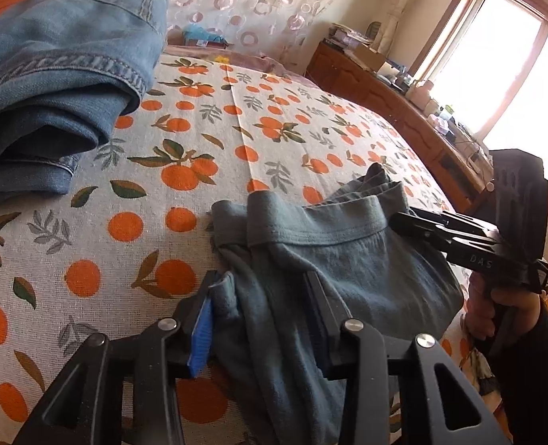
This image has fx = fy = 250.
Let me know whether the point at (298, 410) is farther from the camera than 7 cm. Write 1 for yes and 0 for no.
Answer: 1
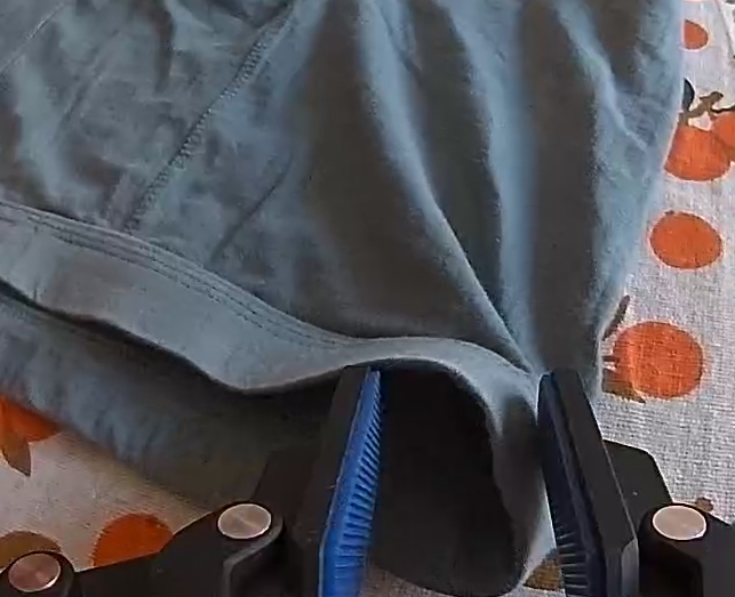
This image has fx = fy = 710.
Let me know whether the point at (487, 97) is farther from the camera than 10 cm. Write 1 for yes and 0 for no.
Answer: 1
